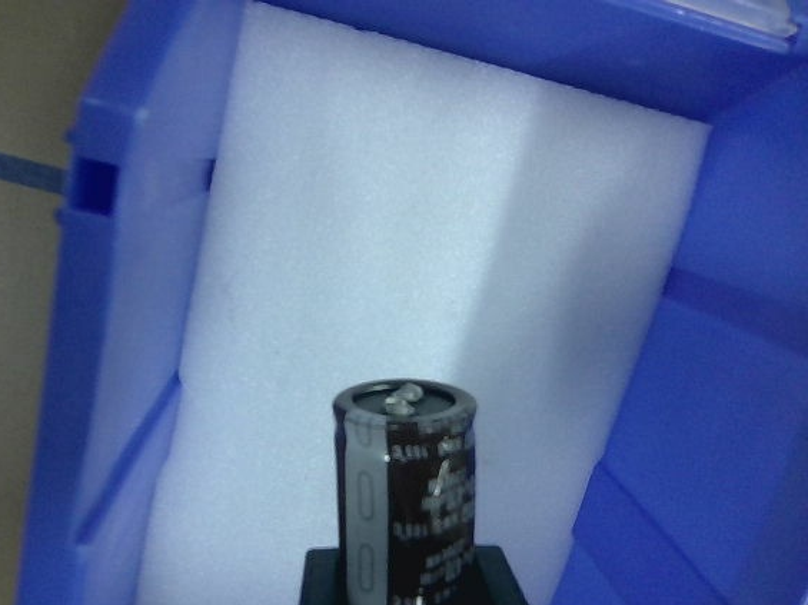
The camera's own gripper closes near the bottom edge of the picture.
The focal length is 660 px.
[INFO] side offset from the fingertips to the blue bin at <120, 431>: 8.0 cm left
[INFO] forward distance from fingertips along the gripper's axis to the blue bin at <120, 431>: 3.6 cm
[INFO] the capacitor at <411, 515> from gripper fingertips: 4.0 cm
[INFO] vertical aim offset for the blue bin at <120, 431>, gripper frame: 3.0 cm up
